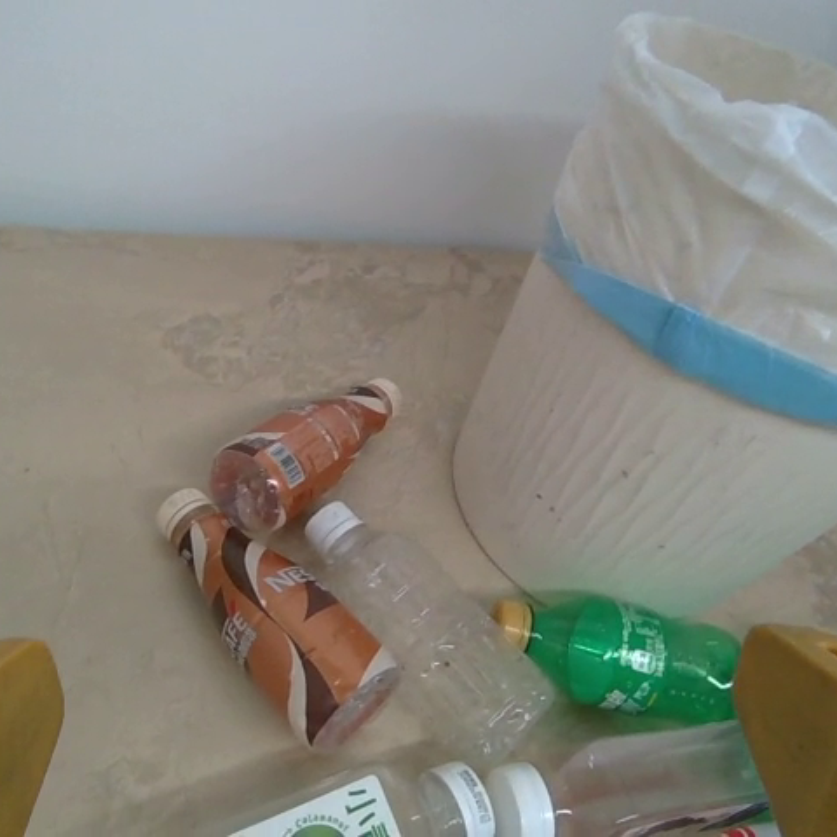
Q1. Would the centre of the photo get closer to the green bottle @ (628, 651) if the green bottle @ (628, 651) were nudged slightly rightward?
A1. no

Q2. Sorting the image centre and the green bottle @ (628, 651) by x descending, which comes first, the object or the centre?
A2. the object

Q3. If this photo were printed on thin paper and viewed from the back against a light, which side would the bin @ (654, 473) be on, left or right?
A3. left

